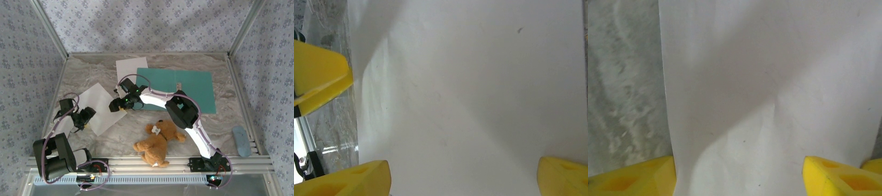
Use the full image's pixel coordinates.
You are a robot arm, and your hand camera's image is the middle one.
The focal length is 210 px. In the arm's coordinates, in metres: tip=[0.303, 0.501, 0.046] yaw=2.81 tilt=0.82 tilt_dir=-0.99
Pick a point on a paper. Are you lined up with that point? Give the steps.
Paper: at (466, 68)
Going straight down, the gripper lands at: (494, 156)
Gap right in the image ≈ -0.017 m
Gap up in the image ≈ 0.048 m
Image right, in the arm's axes = (cos(yaw), sin(yaw)) = (cos(2.81), sin(2.81)) = (-0.946, 0.326)
Image up, in the arm's axes = (-sin(yaw), cos(yaw)) = (-0.326, -0.946)
Move = gap right · image right + gap up · image up = -0.017 · (-0.946, 0.326) + 0.048 · (-0.326, -0.946) = (0.000, -0.051) m
Target = tip + move = (0.303, 0.501) + (0.000, -0.051) = (0.303, 0.450) m
Distance to move = √(0.000² + (-0.051)²) = 0.051 m
Lined up (within 0.02 m)? 0.051 ≥ 0.02, so no
